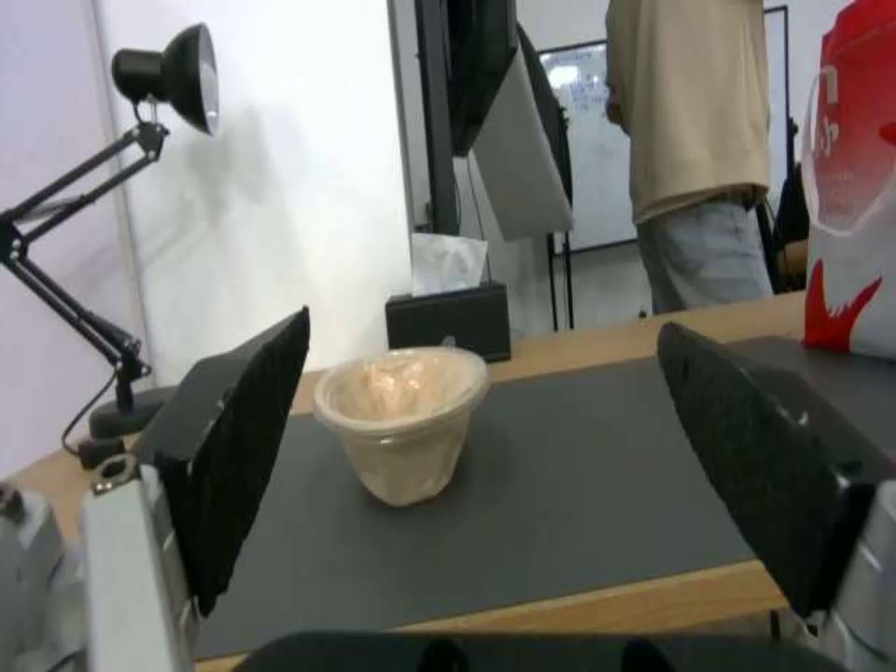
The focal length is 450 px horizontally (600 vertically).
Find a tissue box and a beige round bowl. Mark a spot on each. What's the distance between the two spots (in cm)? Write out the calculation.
Tissue box: pixel (468, 318), depth ≈ 73.8 cm
Beige round bowl: pixel (387, 430), depth ≈ 30.8 cm
Offset across the image ≈ 10.1 cm
Depth offset = 73.8 − 30.8 = 43.0 cm
Distance = √(offset across the image² + depth offset²) = √(10.1² + 43.0²) = 44.2 cm
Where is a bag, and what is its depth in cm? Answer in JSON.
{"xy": [850, 146], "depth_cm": 45.3}
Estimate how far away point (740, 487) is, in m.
0.10
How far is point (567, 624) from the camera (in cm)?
25.7
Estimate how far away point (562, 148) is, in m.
2.04
